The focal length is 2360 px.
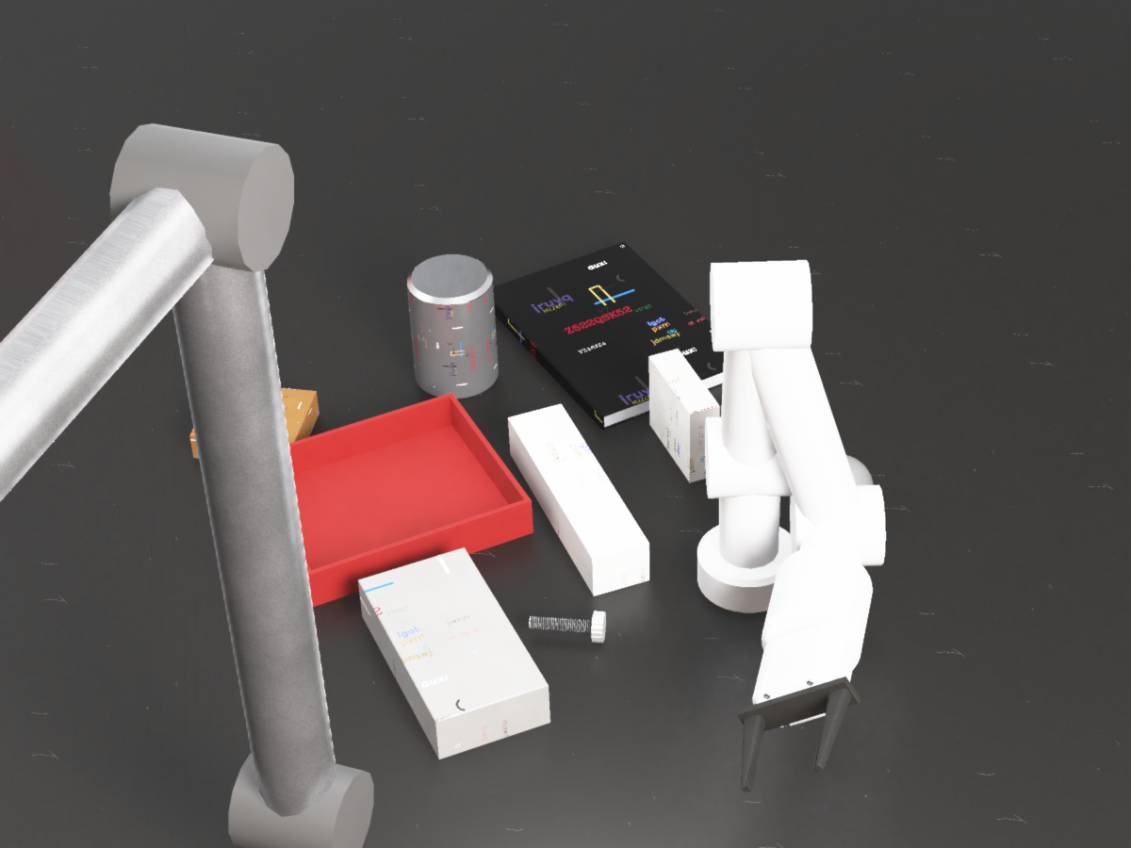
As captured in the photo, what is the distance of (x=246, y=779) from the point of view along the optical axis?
1.54 metres

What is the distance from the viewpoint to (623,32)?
8.474 ft

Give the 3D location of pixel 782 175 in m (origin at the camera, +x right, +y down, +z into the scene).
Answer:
(0.216, -0.247, 2.347)

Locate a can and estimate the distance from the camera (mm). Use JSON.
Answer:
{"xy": [452, 326], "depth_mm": 2024}

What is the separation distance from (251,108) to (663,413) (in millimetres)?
711

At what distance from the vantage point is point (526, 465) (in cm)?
197.3

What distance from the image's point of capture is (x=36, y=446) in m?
1.15

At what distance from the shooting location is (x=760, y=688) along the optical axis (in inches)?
64.93

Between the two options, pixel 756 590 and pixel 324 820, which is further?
pixel 756 590

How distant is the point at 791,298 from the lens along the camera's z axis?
1618mm

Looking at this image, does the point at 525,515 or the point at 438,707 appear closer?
the point at 438,707

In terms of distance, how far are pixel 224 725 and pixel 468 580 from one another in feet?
0.71

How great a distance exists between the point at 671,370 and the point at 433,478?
0.22 meters

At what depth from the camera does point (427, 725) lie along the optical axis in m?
1.75

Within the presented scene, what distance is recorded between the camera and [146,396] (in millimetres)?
2098

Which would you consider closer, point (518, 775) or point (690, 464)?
point (518, 775)

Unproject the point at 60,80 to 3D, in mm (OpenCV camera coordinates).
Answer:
(-542, -369, 2540)

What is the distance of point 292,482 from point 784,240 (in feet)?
3.21

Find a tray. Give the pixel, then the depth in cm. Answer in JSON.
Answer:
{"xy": [401, 495], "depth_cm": 197.5}
